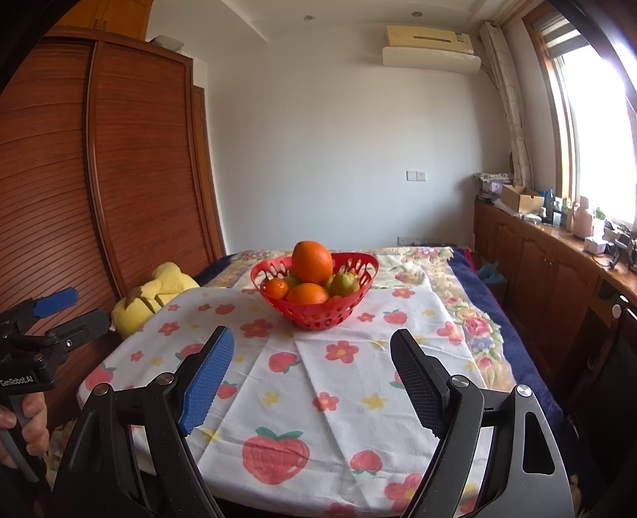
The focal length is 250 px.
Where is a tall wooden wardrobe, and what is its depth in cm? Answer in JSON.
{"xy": [142, 212], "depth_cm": 91.6}
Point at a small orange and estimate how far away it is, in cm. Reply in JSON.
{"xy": [308, 292], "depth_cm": 43.6}
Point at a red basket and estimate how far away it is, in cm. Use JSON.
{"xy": [326, 315], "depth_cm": 40.2}
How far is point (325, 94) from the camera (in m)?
1.799
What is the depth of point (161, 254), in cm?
105.2
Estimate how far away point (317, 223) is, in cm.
230.8
